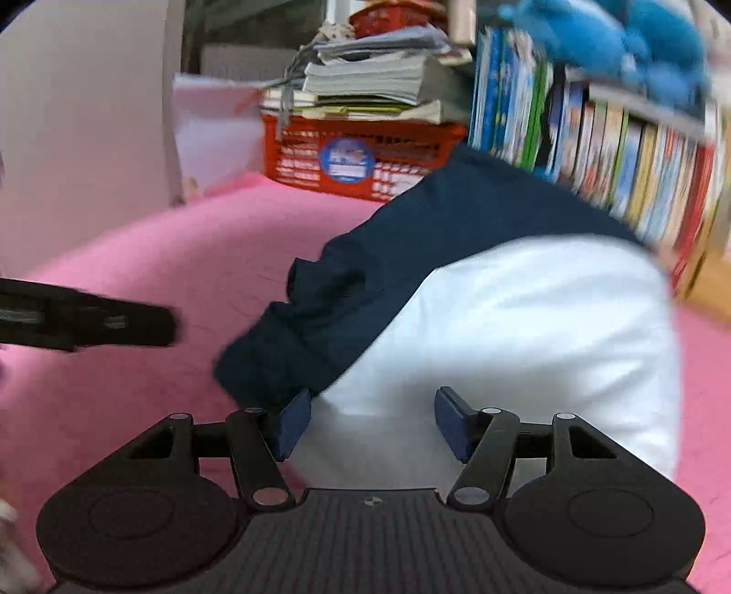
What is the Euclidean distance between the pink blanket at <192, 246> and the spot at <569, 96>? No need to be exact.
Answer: around 51 cm
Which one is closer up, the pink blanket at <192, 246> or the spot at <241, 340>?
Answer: the spot at <241, 340>
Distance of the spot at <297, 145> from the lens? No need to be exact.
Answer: around 54 cm
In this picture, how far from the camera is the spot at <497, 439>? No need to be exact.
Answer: around 8 cm
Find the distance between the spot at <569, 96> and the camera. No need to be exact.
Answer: around 33 cm
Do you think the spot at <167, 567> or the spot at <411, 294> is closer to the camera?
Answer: the spot at <167, 567>
